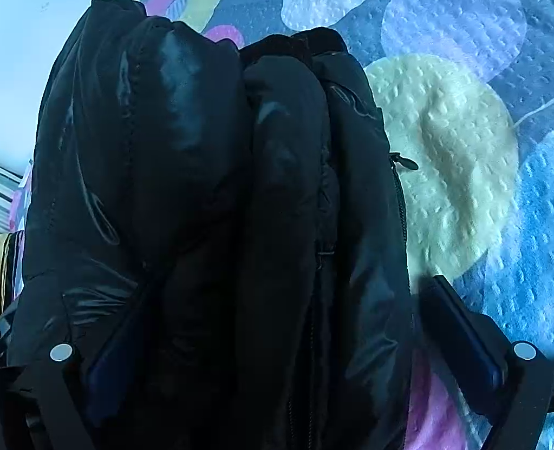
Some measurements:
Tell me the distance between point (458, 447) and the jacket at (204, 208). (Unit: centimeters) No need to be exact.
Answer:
11 centimetres
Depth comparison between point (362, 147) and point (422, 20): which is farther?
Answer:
point (422, 20)
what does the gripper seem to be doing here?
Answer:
folding or handling a jacket
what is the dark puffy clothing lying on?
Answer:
it's lying on a blue fabric with big colored dots.
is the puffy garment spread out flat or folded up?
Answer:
folded up
